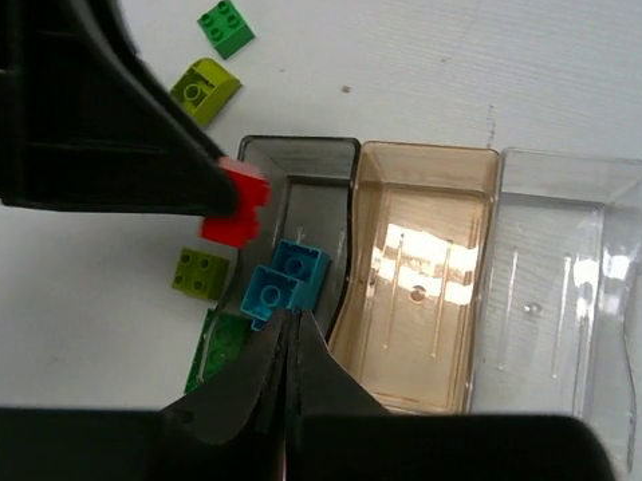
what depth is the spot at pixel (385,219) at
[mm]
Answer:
Approximately 367 millimetres.
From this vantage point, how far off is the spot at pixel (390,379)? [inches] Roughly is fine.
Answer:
The spot at pixel (390,379) sits about 14 inches away.
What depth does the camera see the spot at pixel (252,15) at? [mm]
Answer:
Approximately 432 millimetres.
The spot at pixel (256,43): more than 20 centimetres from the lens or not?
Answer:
yes
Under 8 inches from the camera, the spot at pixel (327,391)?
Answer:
yes
